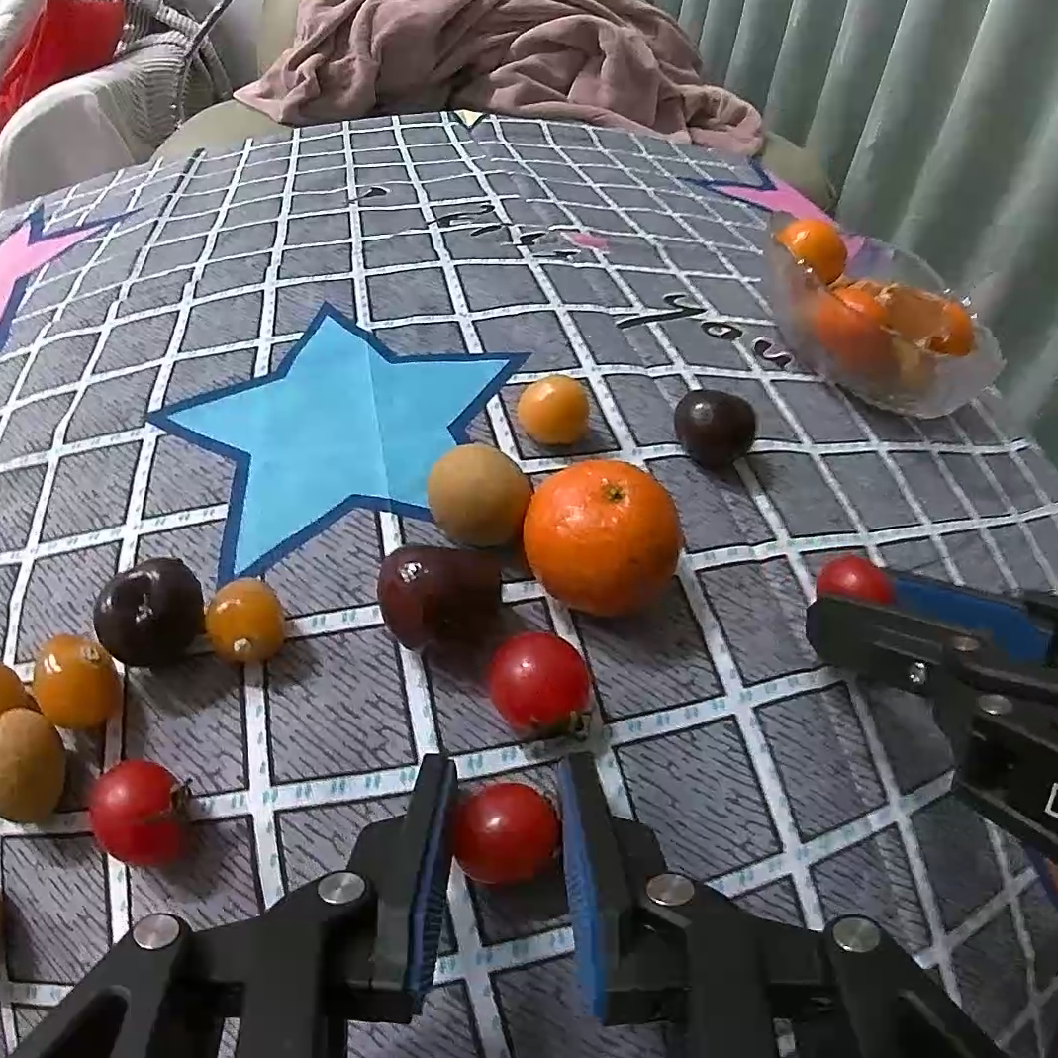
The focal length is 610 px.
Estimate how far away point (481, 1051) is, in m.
0.102
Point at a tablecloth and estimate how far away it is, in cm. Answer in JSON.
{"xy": [700, 831], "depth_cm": 13.1}
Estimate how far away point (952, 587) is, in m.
0.133
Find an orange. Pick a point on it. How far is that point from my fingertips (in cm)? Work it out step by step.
Where the fingertips would meet: at (507, 775), depth ~ 13.1 cm
Orange: at (601, 536), depth ~ 13.5 cm
Ahead = object depth - fingertip depth = 13.5 - 13.1 = 0.4 cm
Right of the fingertips ~ 2.1 cm
Down from the fingertips ~ -5.3 cm
Straight-line distance = sqrt(ahead**2 + right**2 + down**2) = sqrt(0.4**2 + 2.1**2 + (-5.3)**2) = 5.7 cm
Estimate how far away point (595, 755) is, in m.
0.138
